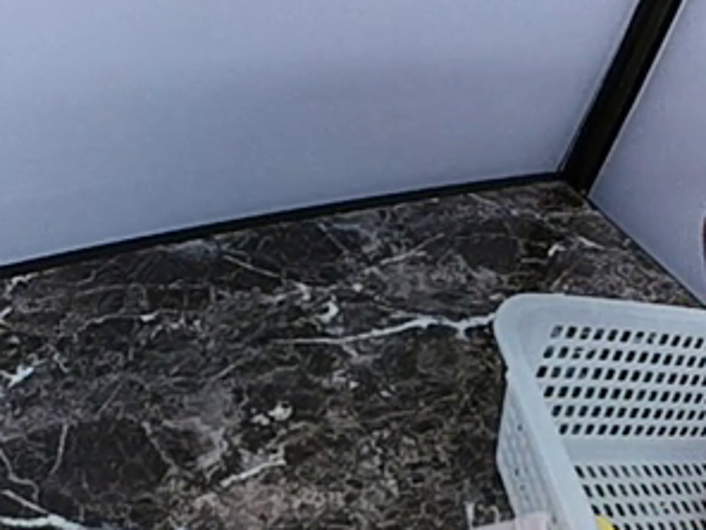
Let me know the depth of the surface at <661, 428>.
The z-distance from the camera to the surface at <661, 428> is 53.1 centimeters.
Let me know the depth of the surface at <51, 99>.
The z-distance from the camera to the surface at <51, 99> is 49.6 centimeters.
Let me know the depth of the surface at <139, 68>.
The z-distance from the camera to the surface at <139, 68> is 52.2 centimeters.
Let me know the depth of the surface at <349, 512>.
The z-distance from the camera to the surface at <349, 512> is 44.1 centimeters.
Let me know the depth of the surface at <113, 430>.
The z-distance from the camera to the surface at <113, 430> is 44.1 centimeters.
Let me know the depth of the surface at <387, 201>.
The z-distance from the camera to the surface at <387, 201> is 71.1 centimeters.
